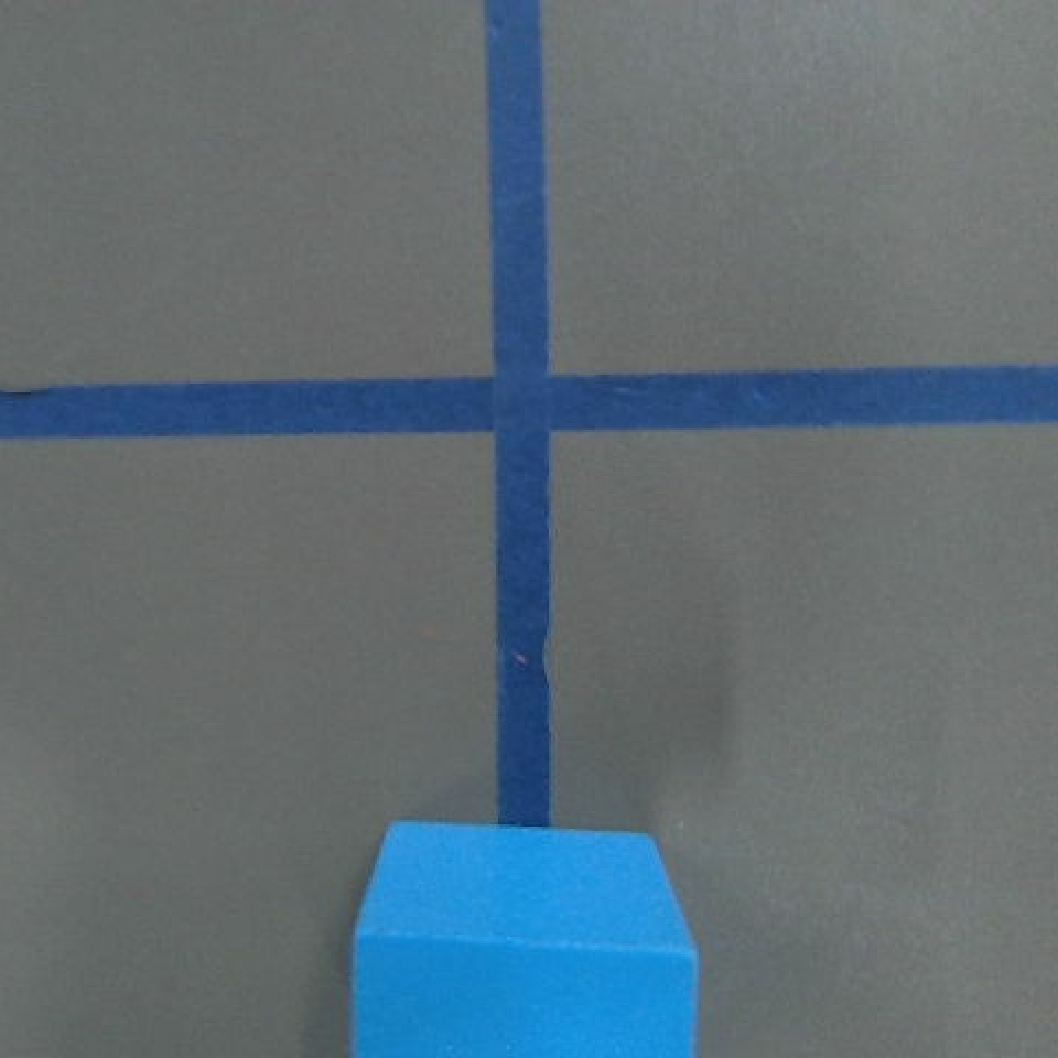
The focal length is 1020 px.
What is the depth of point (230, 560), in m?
0.192
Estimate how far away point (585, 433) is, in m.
0.186
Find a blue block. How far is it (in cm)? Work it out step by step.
Position in the image: (516, 942)
Opposite edges: (355, 940), (691, 940)
Apparent span = 691 - 355 = 336 px
True span ≈ 4.4 cm
Depth = focal length * true span / apparent span = 1020 * 4.4 / 336 = 13.4 cm
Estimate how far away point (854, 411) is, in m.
0.181
